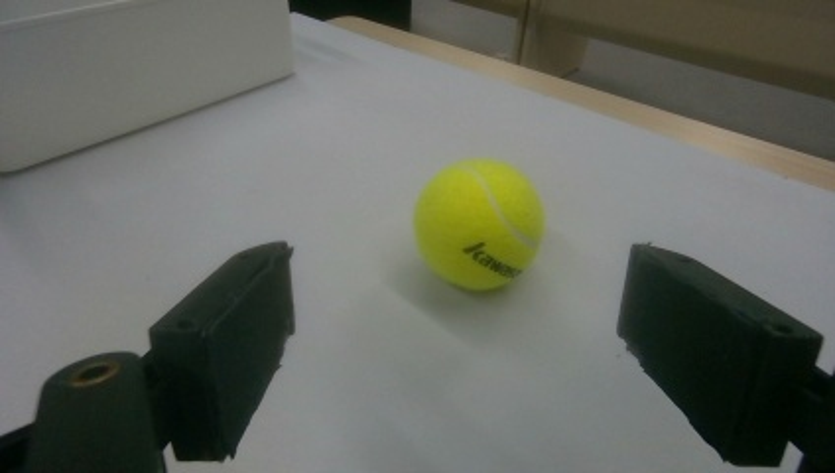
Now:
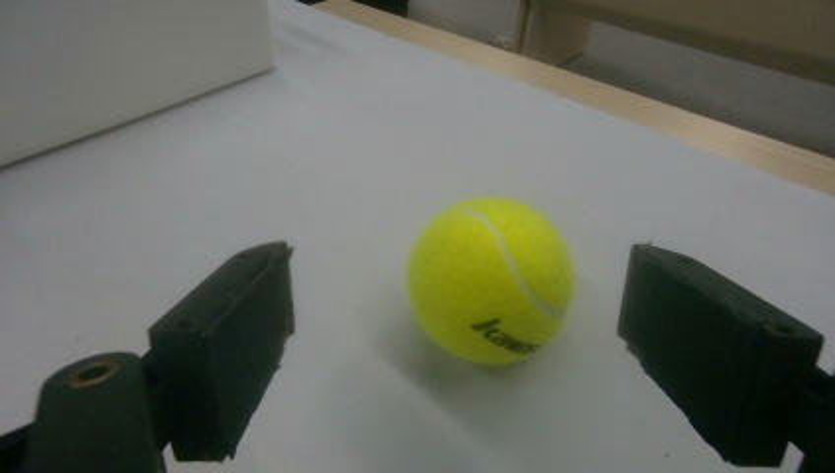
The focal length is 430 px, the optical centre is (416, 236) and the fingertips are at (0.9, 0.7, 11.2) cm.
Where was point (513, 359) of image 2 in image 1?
[497, 283]
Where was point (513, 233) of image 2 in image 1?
[494, 179]
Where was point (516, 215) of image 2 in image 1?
[497, 167]
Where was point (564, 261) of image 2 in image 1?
[534, 201]
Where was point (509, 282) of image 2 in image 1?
[490, 213]
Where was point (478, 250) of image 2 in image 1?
[467, 190]
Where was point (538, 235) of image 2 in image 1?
[514, 180]
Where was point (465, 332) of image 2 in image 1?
[458, 255]
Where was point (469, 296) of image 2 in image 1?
[460, 225]
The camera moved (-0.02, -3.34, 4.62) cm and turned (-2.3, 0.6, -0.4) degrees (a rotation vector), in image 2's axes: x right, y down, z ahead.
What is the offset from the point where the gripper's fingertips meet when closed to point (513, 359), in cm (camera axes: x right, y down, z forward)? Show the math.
Match in image 1: (497, 283)
Lens distortion: small
Without the rotation = (497, 283) rotated by (2.3, -0.6, 0.4) degrees = (492, 266)
Parallax in y = 266 − 359 = -93 px
Pixels from centre = 266 − 236 = 30 px
Depth = (focal length × move down − pixels from centre × move ahead) / parallax = (430 × (-3.34) − 30 × 4.62) / (-93) = (-1436.2 − 138.6) / (-93) = -1574.8 / (-93) = 16.9 cm
Right of the camera = (x − centre x) × depth / focal length = (513 − 416) × 16.9 / 430 = 3.8 cm
Down from the camera = (y − centre y) × depth / focal length = (359 − 236) × 16.9 / 430 = 4.8 cm
Offset = (right, down, depth) − fingertips = (3.8, 4.8, 16.9) − (0.9, 0.7, 11.2) = (2.9, 4.1, 5.7) cm
If I closed now, would that point be between the fingertips? no
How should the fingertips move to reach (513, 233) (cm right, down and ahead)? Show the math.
Match in image 1: (494, 179)
Lens distortion: small
Without the rotation = (494, 179) rotated by (2.3, -0.6, 0.4) degrees = (490, 162)
Parallax in y = 162 − 233 = -71 px
Pixels from centre = 162 − 236 = -74 px
Depth = (focal length × move down − pixels from centre × move ahead) / parallax = (430 × (-3.34) − (-74) × 4.62) / (-71) = (-1436.2 − (-341.88)) / (-71) = -1094.32 / (-71) = 15.4 cm
Right of the camera = (x − centre x) × depth / focal length = (513 − 416) × 15.4 / 430 = 3.5 cm
Down from the camera = (y − centre y) × depth / focal length = (233 − 236) × 15.4 / 430 = -0.1 cm
Offset = (right, down, depth) − fingertips = (3.5, -0.1, 15.4) − (0.9, 0.7, 11.2) = (2.6, -0.8, 4.2) cm
If I closed now, would that point be between the fingertips? no
